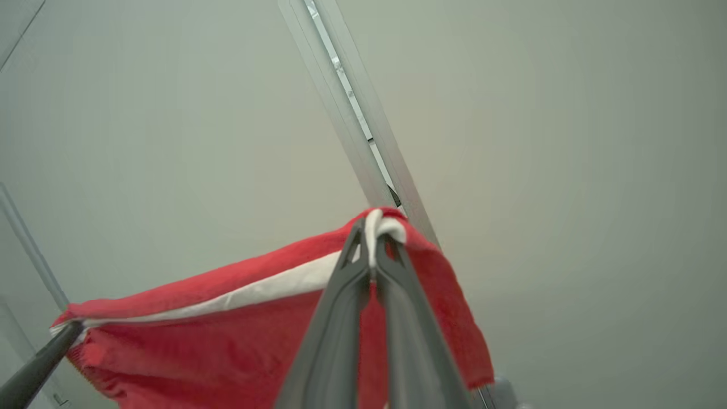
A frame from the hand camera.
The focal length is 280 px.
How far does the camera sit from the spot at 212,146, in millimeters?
421
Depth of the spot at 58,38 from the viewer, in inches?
17.7
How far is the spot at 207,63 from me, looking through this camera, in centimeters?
40.9
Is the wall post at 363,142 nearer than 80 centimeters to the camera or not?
Yes.
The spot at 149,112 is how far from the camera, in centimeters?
43.5
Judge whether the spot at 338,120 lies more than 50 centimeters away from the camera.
No.
